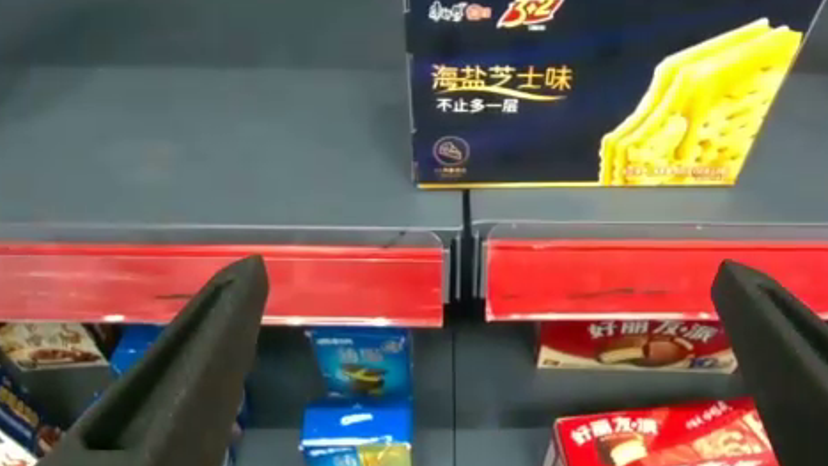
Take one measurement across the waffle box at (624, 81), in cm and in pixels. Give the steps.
Real size ≈ 15.3 cm
Edge pixels: (410, 81), (782, 81)
Apparent size = 782 − 410 = 372 px
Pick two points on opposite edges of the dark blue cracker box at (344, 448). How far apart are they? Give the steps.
Real size ≈ 9.8 cm
Edge pixels: (300, 449), (410, 447)
Apparent size = √((410 − 300)² + (449 − 447)²) = 110 px
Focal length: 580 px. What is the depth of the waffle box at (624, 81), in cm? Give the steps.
Distance from the camera = focal length × real size ÷ apparent size = 580 × 15.3 ÷ 372 = 23.9 cm
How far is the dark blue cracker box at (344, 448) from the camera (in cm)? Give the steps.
Distance from the camera = focal length × real size ÷ apparent size = 580 × 9.8 ÷ 110 = 51.7 cm
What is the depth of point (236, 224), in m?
0.270
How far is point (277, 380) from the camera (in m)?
0.687
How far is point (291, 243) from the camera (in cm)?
27.0
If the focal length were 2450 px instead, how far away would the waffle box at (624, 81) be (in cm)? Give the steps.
Distance from the camera = focal length × real size ÷ apparent size = 2450 × 15.3 ÷ 372 = 100.8 cm
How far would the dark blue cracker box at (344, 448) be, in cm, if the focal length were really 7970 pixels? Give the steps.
Distance from the camera = focal length × real size ÷ apparent size = 7970 × 9.8 ÷ 110 = 710.1 cm
